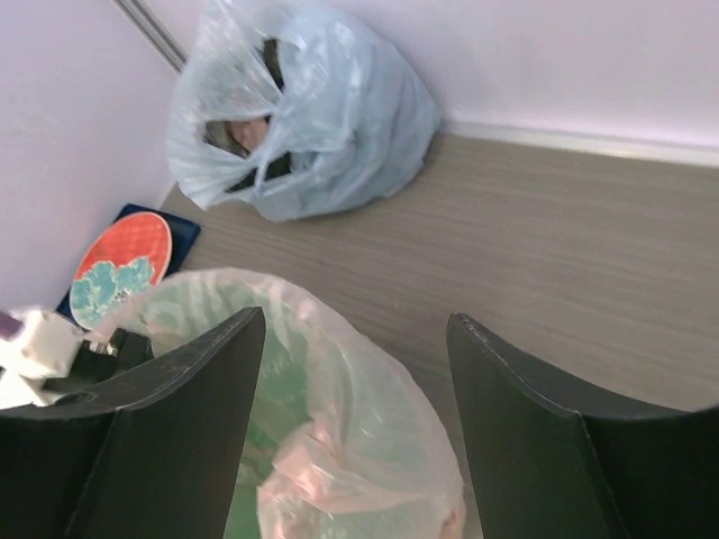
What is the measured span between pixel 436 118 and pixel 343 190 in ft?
0.554

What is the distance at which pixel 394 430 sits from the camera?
0.786 feet

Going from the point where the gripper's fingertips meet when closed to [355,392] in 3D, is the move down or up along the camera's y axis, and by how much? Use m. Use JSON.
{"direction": "down", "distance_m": 0.051}

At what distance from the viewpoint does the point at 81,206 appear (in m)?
0.769

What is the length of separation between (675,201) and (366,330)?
0.374 m

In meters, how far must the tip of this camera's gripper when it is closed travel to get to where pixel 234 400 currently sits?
0.047

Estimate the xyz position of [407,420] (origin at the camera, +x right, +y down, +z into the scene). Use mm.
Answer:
(26, 84, 245)

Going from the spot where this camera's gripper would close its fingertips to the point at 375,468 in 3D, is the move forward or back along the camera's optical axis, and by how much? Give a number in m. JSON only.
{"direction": "forward", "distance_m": 0.078}

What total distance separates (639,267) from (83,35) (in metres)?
0.863

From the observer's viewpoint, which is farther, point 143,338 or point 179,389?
point 143,338

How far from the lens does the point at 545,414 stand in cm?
7.2

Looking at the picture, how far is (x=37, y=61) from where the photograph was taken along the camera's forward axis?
66.1 centimetres

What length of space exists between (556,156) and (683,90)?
141mm

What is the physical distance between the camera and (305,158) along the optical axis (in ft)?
1.691

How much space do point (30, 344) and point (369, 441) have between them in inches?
8.32

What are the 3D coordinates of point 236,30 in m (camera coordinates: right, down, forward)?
(-0.140, -0.267, 0.488)

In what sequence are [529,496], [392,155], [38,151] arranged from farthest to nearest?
[38,151] → [392,155] → [529,496]

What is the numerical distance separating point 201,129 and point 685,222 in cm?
56.5

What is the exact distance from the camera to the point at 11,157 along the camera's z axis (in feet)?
2.185

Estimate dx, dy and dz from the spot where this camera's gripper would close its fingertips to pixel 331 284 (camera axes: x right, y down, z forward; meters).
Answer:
(-0.037, 0.003, 0.444)

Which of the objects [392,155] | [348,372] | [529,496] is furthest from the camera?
[392,155]

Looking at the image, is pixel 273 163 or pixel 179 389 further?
pixel 273 163

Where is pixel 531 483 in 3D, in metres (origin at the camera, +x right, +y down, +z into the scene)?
(0.031, 0.039, 0.078)

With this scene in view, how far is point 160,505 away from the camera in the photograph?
0.252 feet

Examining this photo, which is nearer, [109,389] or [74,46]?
[109,389]

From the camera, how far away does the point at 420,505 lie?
0.226 m

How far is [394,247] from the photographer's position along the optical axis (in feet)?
1.912
